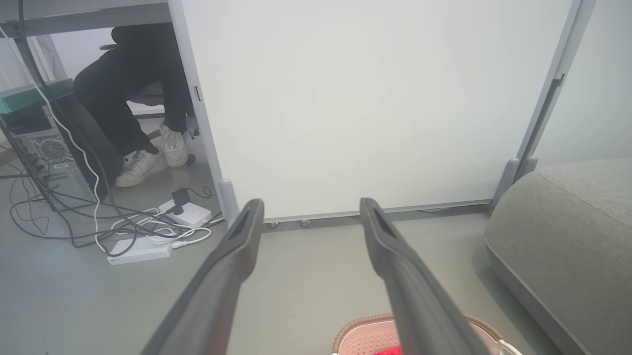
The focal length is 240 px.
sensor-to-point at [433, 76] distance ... 63.9 cm
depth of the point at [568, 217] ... 43.6 cm
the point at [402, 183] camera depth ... 81.2 cm
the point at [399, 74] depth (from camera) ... 62.8 cm
